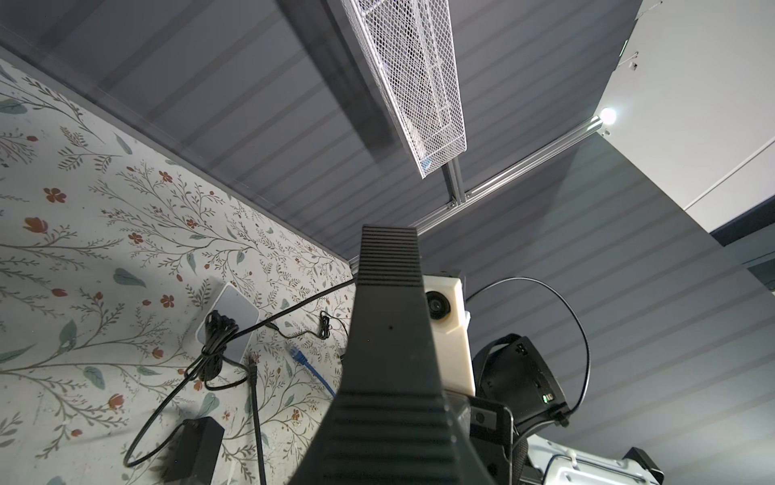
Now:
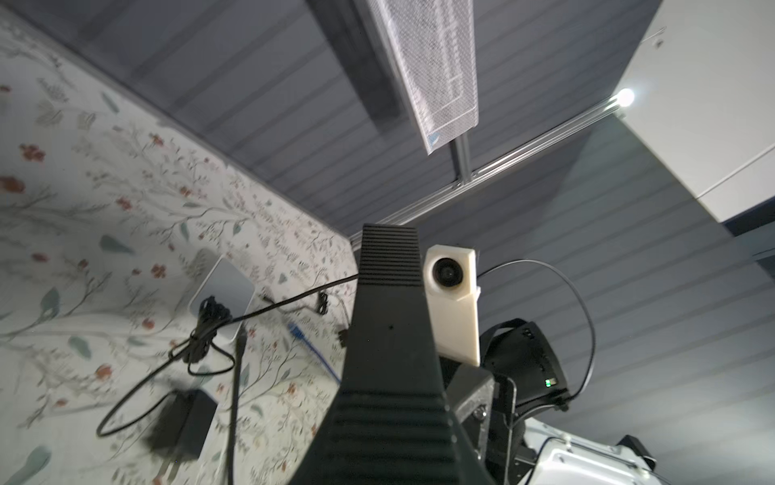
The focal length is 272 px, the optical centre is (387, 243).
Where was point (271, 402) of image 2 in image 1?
[276, 429]
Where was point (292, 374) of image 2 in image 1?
[296, 399]
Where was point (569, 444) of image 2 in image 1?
[575, 461]
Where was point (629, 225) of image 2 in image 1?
[620, 237]
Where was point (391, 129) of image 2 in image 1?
[385, 156]
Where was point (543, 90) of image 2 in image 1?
[527, 114]
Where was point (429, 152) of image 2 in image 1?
[422, 176]
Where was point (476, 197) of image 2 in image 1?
[471, 216]
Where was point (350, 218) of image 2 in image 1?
[349, 242]
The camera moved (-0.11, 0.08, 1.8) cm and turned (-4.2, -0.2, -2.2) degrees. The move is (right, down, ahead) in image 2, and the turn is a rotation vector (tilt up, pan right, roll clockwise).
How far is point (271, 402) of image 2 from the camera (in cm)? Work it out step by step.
Same point in image 1: (276, 429)
Lens distortion: small, but non-square pixels can throw off triangulation
Estimated depth ≈ 38.4 cm
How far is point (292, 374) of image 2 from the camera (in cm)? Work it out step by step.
Same point in image 1: (296, 399)
Lens distortion: small, but non-square pixels can throw off triangulation
Estimated depth ≈ 44.3 cm
